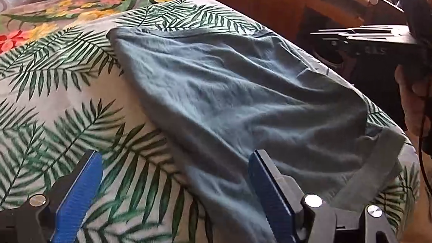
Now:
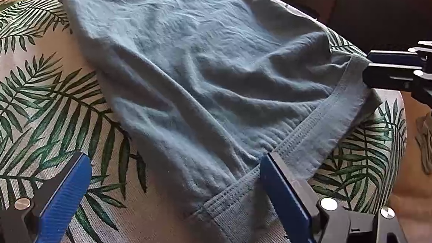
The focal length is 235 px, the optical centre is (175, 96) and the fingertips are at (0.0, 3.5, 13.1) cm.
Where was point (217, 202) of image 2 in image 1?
out of view
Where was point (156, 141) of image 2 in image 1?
[227, 209]
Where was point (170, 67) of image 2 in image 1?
[232, 138]
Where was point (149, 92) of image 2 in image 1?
[215, 162]
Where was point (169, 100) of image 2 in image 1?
[236, 172]
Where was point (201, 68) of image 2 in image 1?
[260, 139]
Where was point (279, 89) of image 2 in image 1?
[323, 160]
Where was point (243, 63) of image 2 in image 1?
[294, 135]
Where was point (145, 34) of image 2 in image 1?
[205, 99]
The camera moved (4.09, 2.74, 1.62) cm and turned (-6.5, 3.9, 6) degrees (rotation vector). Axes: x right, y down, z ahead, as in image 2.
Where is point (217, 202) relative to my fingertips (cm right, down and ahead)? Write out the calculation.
Same point in image 1: out of view, so can't triangulate
Estimated depth ≈ 9.8 cm
Right of the camera ≈ 1.9 cm
Down from the camera ≈ 4.8 cm
From the fingertips = (right, down, depth) − fingertips = (1.9, 4.8, 9.8) − (0.0, 3.5, 13.1) = (1.9, 1.3, -3.3) cm
Between the fingers? maybe
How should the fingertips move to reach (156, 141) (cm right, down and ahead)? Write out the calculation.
Same point in image 1: (227, 209)
Lens distortion: too large to triangulate
Estimated depth ≈ 12.1 cm
Right of the camera = (x − centre x) × depth / focal length = (156 − 175) × 12.1 / 235 = -1.0 cm
Down from the camera = (y − centre y) × depth / focal length = (141 − 96) × 12.1 / 235 = 2.3 cm
From the fingertips = (right, down, depth) − fingertips = (-1.0, 2.3, 12.1) − (0.0, 3.5, 13.1) = (-1.0, -1.2, -1.0) cm
Between the fingers? maybe
